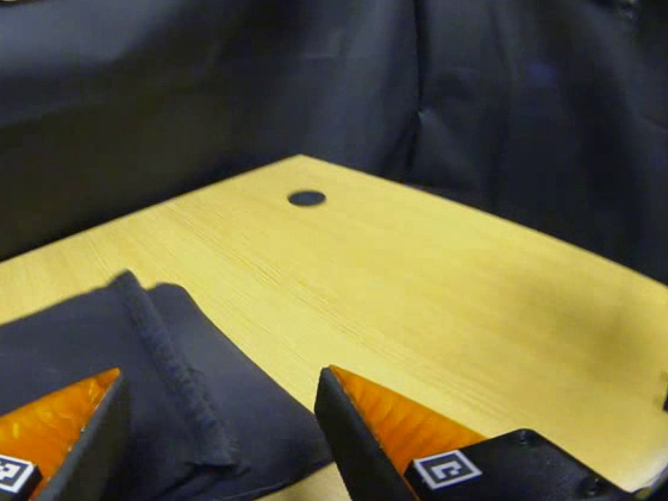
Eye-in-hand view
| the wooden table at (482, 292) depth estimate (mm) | 342 |
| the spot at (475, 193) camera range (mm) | 879 |
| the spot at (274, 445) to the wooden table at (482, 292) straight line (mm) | 240 |
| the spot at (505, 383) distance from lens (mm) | 250 |
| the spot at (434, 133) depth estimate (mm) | 848 |
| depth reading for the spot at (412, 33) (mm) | 713 |
